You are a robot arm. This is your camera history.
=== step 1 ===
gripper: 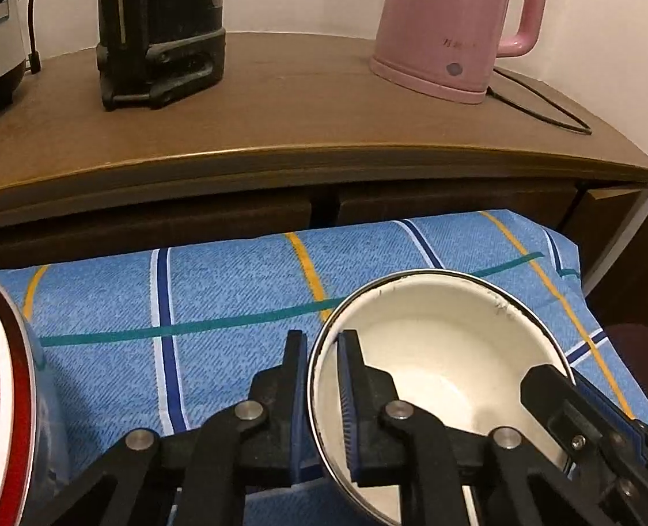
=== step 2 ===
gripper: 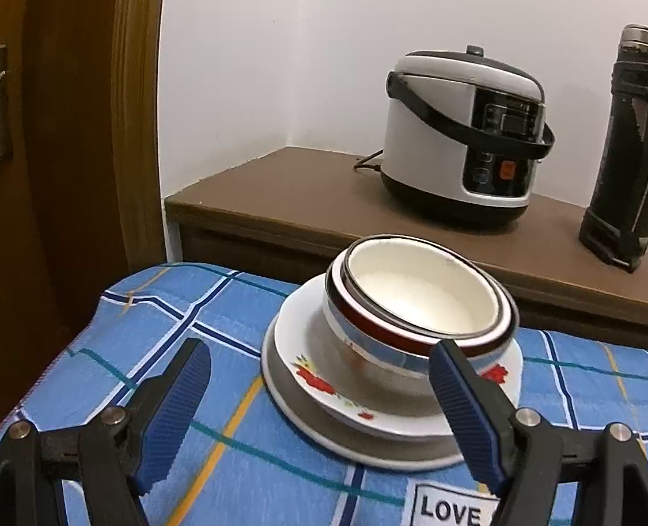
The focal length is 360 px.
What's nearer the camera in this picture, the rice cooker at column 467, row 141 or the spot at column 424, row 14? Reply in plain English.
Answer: The nearer to the camera, of the rice cooker at column 467, row 141 and the spot at column 424, row 14, is the rice cooker at column 467, row 141.
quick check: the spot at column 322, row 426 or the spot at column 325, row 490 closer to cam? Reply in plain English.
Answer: Comparing the spot at column 322, row 426 with the spot at column 325, row 490, the nearer to the camera is the spot at column 325, row 490.
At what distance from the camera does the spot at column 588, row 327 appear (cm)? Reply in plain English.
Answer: From where the picture was taken, the spot at column 588, row 327 is about 31.4 cm away.
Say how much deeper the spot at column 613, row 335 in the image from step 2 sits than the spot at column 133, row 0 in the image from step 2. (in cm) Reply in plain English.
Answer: Subtracting the depth of the spot at column 133, row 0 in the image from step 2 from that of the spot at column 613, row 335 in the image from step 2 gives 7.1 cm.
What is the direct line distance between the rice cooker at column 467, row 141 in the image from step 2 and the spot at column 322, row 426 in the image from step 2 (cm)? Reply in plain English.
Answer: The rice cooker at column 467, row 141 in the image from step 2 and the spot at column 322, row 426 in the image from step 2 are 30.4 cm apart.
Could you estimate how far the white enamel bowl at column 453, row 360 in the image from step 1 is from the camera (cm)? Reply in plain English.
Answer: By my estimate, the white enamel bowl at column 453, row 360 in the image from step 1 is 15.2 cm from the camera.
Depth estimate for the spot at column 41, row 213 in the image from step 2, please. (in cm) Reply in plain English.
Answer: The camera's distance to the spot at column 41, row 213 in the image from step 2 comes out to 37.7 cm.
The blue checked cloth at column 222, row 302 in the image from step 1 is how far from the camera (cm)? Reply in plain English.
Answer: The depth of the blue checked cloth at column 222, row 302 in the image from step 1 is 16.9 cm.
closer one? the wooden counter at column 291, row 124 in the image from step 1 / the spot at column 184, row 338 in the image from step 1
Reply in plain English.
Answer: Of the wooden counter at column 291, row 124 in the image from step 1 and the spot at column 184, row 338 in the image from step 1, the lower depth value goes to the spot at column 184, row 338 in the image from step 1.
